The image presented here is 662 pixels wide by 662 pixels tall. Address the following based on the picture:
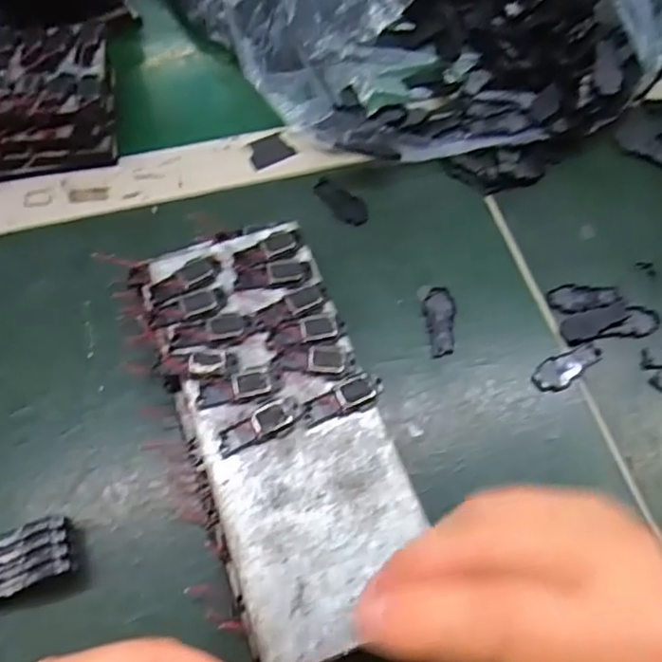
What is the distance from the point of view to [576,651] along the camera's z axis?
0.504 feet

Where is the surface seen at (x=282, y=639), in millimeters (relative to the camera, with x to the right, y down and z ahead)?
(-18, 116, 235)

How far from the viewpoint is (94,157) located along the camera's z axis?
0.372 metres

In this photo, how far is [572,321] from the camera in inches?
12.99

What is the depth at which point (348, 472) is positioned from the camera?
266 millimetres

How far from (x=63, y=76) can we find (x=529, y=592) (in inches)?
14.38

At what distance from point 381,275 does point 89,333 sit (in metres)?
0.159

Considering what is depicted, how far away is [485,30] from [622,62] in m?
0.100

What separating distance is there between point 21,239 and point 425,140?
243 millimetres

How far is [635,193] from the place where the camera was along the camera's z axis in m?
0.374

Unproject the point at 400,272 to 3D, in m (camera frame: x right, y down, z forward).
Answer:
(0.039, -0.033, 0.347)

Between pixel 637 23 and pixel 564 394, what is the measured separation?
24.7 centimetres

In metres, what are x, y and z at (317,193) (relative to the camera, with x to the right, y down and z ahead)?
(-0.008, -0.082, 0.371)

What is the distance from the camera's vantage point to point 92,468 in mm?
291

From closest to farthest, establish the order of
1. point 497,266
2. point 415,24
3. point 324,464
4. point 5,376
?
1. point 324,464
2. point 5,376
3. point 497,266
4. point 415,24

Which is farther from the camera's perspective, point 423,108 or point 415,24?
point 415,24

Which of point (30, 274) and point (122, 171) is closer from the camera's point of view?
point (30, 274)

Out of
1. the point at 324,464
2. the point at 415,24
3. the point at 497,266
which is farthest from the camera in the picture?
the point at 415,24

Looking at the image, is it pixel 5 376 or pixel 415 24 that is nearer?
pixel 5 376

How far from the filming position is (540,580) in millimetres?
167

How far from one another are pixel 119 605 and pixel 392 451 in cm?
13.2

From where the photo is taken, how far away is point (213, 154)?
0.385 meters

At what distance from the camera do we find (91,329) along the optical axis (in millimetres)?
326
